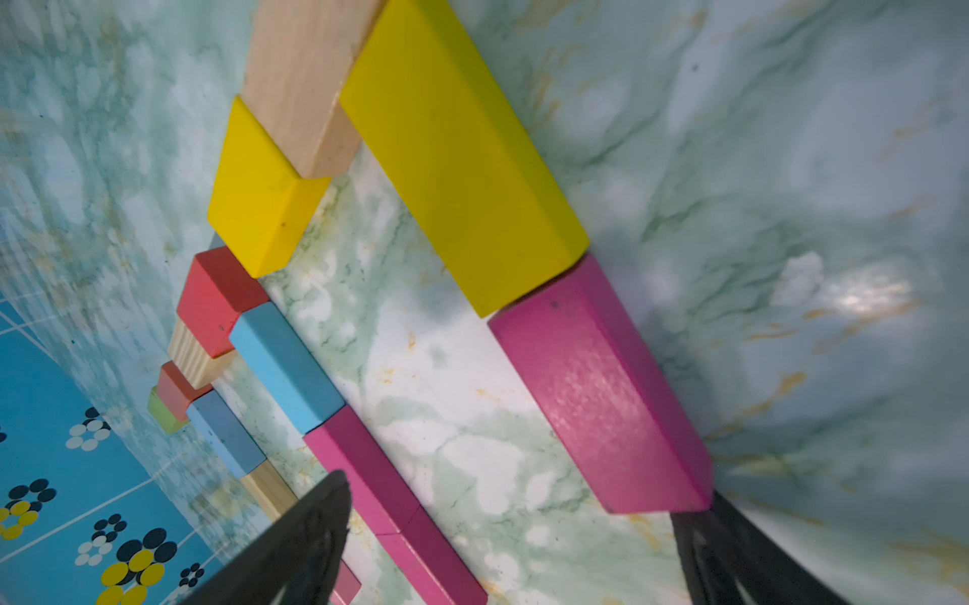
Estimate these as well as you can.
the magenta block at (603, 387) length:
0.059 m.
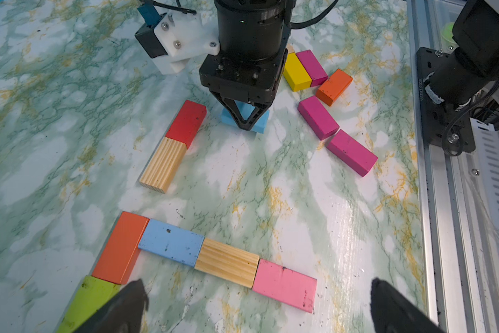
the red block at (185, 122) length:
0.057 m.
